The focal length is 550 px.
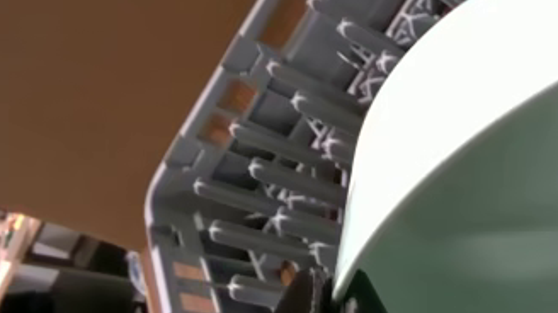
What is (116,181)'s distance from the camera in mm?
670

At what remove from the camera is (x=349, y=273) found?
0.278 feet

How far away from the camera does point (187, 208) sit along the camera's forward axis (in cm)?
47.3

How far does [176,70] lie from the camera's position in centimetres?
62.2

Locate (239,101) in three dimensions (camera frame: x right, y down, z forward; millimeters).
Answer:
(-31, -45, 450)

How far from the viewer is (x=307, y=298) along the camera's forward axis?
8.2 cm

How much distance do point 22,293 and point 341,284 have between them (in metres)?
2.454

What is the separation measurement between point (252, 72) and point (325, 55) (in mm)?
60

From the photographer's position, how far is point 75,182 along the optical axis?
0.659 metres

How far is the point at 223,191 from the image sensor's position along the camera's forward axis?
43.0cm

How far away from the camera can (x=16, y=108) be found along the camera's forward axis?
60.2cm

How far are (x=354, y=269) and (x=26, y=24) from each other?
0.565 m

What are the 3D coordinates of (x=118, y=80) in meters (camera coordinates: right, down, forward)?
(-0.172, -0.083, 0.613)

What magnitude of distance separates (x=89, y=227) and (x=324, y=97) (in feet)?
1.323

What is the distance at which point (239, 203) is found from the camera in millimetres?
434

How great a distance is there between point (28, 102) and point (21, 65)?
0.041 m

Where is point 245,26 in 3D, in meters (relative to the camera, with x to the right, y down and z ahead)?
(-0.025, -0.100, 0.421)
